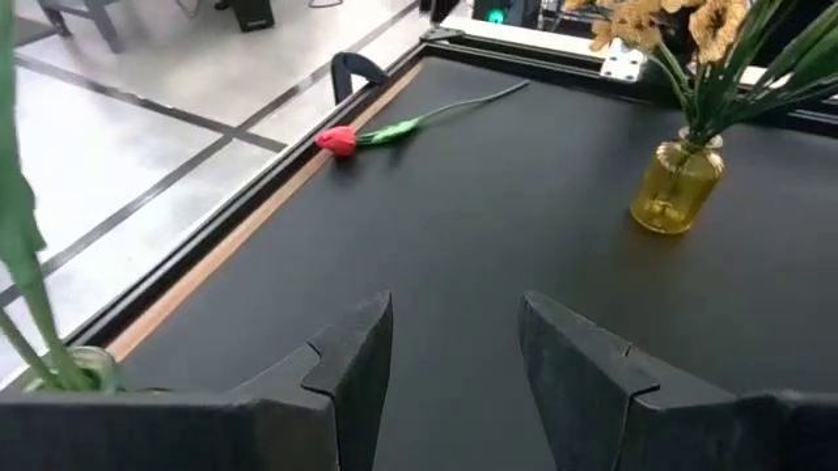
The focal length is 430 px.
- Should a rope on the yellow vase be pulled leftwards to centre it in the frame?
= yes
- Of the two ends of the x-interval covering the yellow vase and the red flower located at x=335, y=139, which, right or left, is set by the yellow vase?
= right
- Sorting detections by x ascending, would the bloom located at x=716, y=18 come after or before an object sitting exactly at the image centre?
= after
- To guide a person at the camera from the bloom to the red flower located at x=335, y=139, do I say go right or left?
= left
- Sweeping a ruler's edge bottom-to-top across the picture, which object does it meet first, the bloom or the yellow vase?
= the yellow vase
